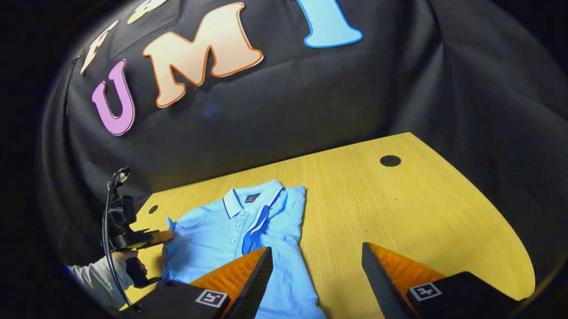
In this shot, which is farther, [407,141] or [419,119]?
[419,119]

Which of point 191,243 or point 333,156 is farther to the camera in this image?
point 333,156

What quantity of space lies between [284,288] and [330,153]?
423 mm

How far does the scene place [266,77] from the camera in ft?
1.47

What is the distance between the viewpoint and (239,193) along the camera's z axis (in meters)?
0.49

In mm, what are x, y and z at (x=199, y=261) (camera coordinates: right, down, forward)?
(-184, 228, 298)

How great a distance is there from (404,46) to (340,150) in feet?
1.52

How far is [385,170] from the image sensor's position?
39.0 cm

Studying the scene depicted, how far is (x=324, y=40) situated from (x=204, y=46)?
0.33 metres

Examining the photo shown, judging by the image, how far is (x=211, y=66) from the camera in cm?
42.3

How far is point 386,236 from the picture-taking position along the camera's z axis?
9.71 inches

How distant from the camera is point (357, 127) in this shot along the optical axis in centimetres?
53.1

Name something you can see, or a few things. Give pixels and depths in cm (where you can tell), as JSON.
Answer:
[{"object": "shirt", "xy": [284, 316]}, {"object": "table", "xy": [435, 224], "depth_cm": 22.1}]

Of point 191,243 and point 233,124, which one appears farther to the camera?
point 233,124

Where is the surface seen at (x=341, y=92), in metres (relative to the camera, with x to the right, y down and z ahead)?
(0.153, -0.216, 0.474)

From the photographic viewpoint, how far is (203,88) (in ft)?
1.49

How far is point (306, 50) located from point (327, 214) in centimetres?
46.1

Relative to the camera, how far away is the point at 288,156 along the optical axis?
579 mm
